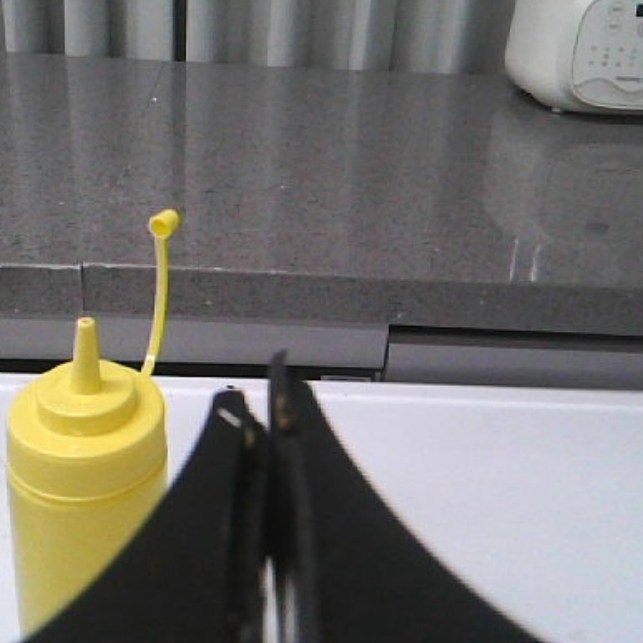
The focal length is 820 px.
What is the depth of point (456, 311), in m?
0.592
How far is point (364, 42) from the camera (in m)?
1.107
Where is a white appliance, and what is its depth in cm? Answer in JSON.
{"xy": [610, 29], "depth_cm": 89.9}
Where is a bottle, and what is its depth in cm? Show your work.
Location: (85, 426)
Edges: (9, 417), (163, 425)
Apparent size = √((163 − 9)² + (425 − 417)²) = 154 px
Real size ≈ 5.8 cm
Distance = focal length × real size / apparent size = 820 × 5.8 / 154 = 30.9 cm
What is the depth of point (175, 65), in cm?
111.6
